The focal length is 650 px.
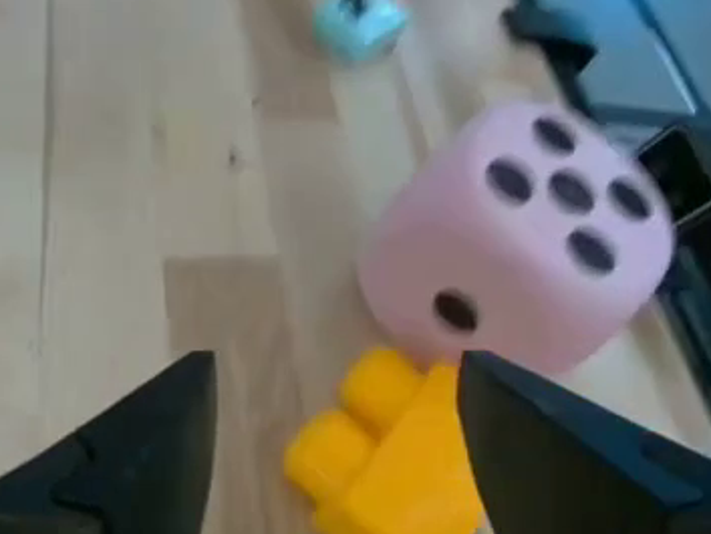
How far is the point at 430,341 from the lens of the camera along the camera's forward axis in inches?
9.35

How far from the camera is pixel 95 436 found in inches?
2.79

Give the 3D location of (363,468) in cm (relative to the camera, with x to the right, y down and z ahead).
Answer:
(0.2, 6.1, 20.0)

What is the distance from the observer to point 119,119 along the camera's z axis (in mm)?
267

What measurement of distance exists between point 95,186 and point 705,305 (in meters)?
0.28

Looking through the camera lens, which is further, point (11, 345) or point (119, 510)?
point (11, 345)

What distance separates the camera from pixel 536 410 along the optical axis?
0.08 meters

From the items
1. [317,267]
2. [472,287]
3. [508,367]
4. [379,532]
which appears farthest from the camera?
[317,267]

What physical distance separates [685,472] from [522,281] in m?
0.14

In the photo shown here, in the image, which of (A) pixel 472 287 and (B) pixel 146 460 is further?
(A) pixel 472 287

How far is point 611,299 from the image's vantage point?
20.4 cm

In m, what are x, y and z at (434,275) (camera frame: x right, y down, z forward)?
(0.025, 0.003, 0.220)

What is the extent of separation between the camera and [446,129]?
0.33 m

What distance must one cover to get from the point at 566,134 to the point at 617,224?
0.04 metres

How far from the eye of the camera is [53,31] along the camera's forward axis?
27.7 centimetres

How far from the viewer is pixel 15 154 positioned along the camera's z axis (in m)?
0.24

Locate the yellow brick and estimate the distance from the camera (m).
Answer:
(389, 478), 0.200 m

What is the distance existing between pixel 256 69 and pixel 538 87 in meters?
0.17
